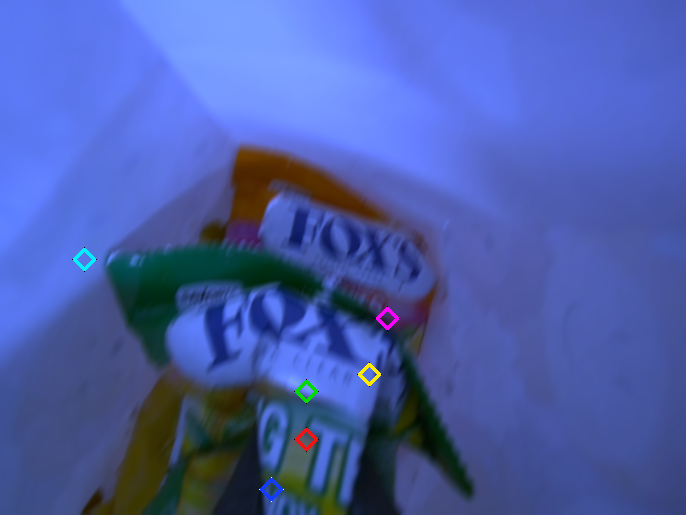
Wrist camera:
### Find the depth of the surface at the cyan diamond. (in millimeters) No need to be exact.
69 millimeters

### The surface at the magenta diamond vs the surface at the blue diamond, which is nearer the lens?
The surface at the blue diamond

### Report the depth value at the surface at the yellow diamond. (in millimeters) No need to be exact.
73 millimeters

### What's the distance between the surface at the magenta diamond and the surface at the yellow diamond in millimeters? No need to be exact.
89 millimeters

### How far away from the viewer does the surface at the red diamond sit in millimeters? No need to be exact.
63 millimeters

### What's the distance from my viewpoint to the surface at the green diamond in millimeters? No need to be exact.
67 millimeters

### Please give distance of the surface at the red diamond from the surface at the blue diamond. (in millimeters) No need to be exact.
11 millimeters

